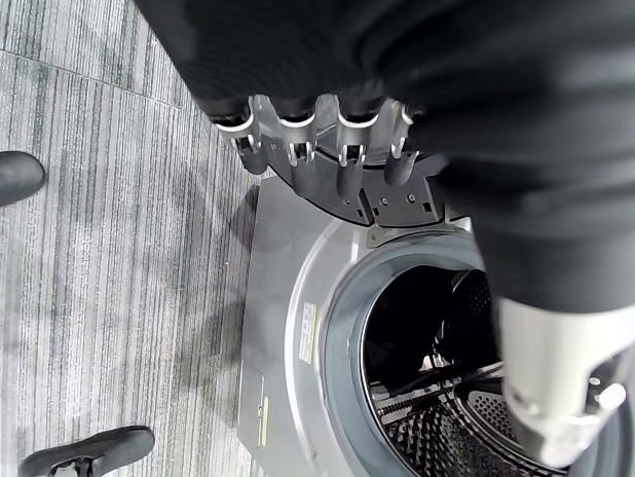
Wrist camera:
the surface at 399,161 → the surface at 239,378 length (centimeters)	64
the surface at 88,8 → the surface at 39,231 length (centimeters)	34
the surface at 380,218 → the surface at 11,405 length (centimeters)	59
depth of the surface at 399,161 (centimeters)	14
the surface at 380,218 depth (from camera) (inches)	14
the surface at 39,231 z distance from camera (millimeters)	482
